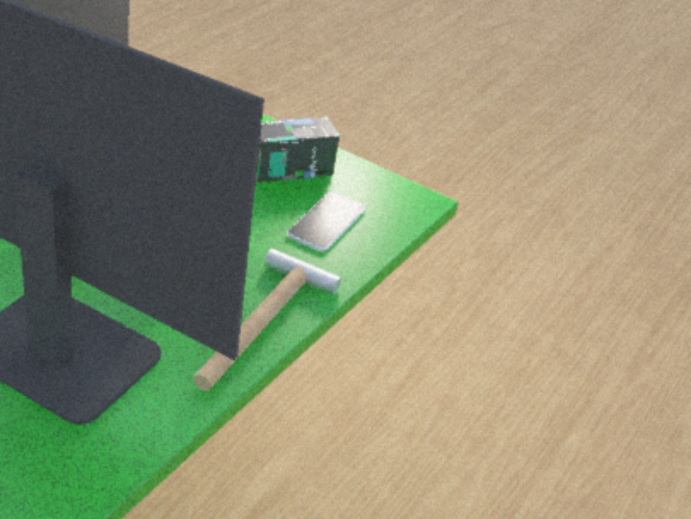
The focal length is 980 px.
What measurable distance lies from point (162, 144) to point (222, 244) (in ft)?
0.383

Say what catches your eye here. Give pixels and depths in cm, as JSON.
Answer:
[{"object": "hammer", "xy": [268, 308], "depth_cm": 131.2}, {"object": "box", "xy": [297, 149], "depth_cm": 157.6}, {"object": "monitor", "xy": [72, 180], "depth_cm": 103.6}, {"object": "phone", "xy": [326, 222], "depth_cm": 151.4}]

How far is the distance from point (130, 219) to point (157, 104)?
15.4cm

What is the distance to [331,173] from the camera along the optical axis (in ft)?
5.354

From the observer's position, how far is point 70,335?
117.2cm

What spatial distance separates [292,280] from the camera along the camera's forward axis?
136.4 cm

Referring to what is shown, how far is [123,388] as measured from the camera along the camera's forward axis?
3.862ft

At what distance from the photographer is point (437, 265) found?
2650mm

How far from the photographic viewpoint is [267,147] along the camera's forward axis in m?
1.552

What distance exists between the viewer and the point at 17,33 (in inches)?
38.00

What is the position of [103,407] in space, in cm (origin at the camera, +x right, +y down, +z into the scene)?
(-28.9, 17.7, 114.8)

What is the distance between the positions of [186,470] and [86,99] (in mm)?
1178

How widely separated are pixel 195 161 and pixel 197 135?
1.14 inches

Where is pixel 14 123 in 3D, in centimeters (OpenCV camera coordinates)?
(-36.2, -14.9, 103.8)

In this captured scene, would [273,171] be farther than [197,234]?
Yes

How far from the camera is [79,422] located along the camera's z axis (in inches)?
44.42
